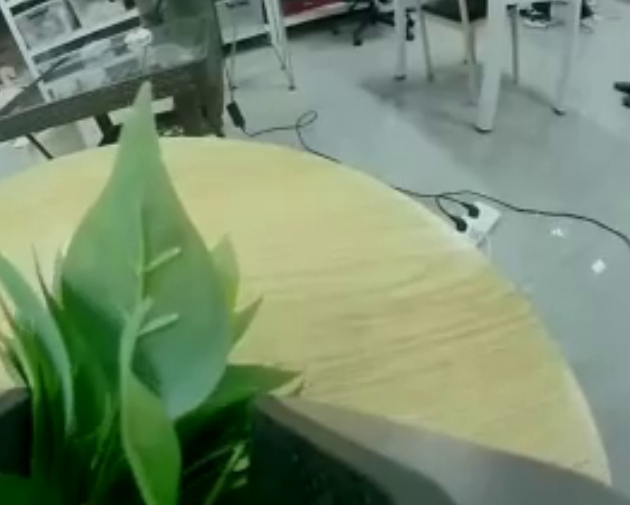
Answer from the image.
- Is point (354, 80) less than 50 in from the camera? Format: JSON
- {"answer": false}
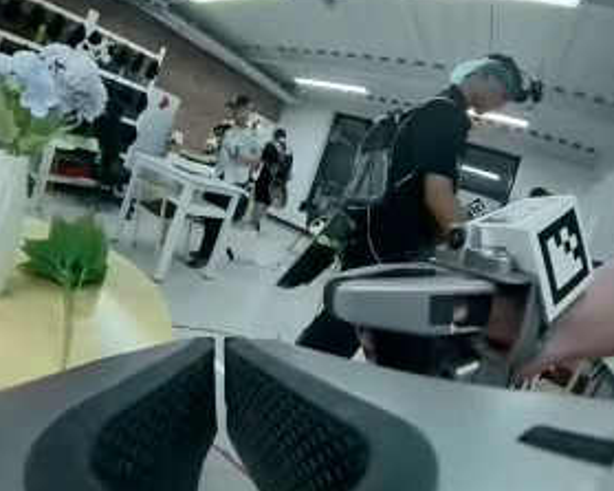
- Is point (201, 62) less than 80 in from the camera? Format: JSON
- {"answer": false}
